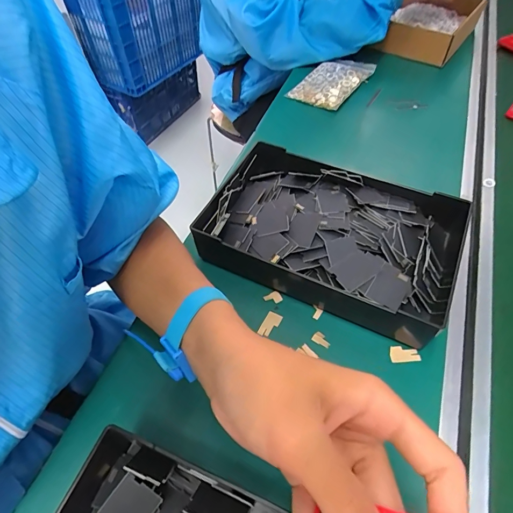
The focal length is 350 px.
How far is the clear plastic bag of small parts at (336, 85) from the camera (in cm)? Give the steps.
Opposite edges: (285, 95), (376, 65)
Real size ≈ 16.3 cm
Size in pixels = √((376 − 285)² + (95 − 65)²) = 96 px
Distance from the camera = focal length × real size ÷ size in pixels = 350 × 16.3 ÷ 96 = 59.4 cm
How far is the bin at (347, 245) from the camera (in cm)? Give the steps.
Opposite edges: (196, 217), (453, 291)
Real size ≈ 29.5 cm
Size in pixels = √((453 − 196)² + (291 − 217)²) = 267 px
Distance from the camera = focal length × real size ÷ size in pixels = 350 × 29.5 ÷ 267 = 38.7 cm
